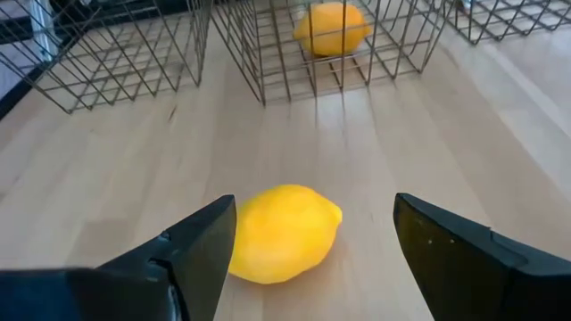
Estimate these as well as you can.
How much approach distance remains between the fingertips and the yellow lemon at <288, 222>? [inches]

1.0

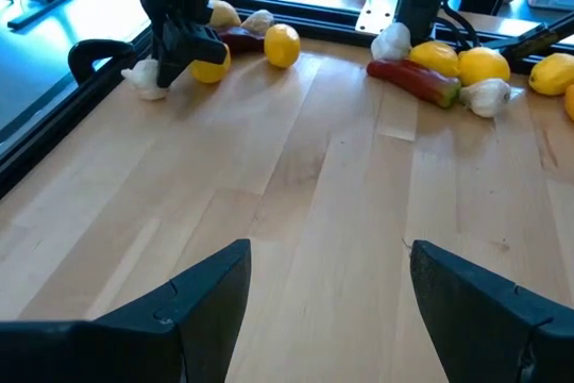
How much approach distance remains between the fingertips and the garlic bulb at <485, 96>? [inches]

12.8

